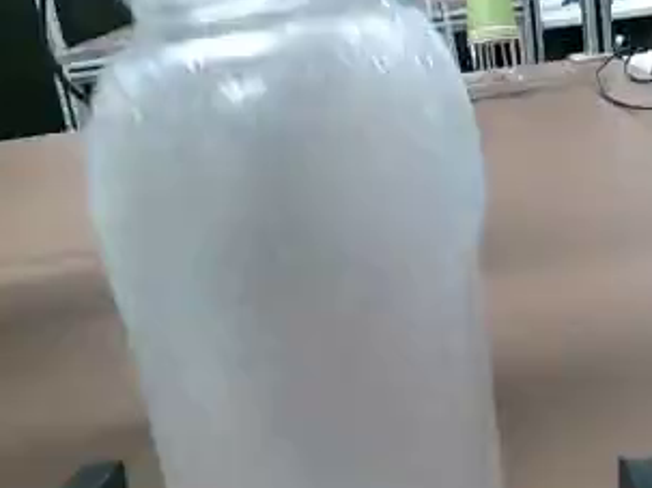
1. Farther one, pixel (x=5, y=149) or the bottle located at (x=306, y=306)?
pixel (x=5, y=149)
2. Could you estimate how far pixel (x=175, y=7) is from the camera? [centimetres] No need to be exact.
16 centimetres
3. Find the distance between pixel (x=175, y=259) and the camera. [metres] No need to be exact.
0.16 metres
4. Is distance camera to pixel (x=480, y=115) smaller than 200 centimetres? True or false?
true
